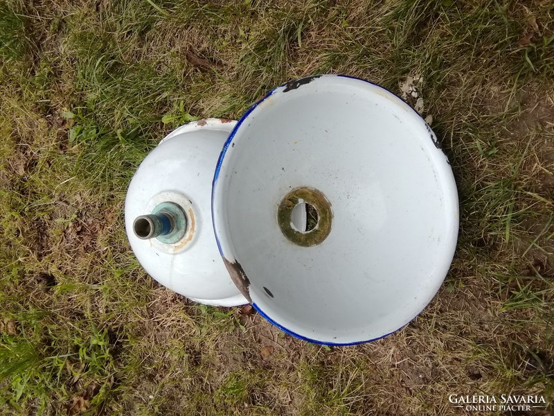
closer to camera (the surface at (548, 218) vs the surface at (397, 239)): the surface at (397, 239)
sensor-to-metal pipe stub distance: 65 cm
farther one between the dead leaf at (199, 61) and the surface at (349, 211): the dead leaf at (199, 61)
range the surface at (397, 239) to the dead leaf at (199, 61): 45 cm
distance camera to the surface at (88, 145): 92 cm
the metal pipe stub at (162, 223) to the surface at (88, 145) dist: 36 cm
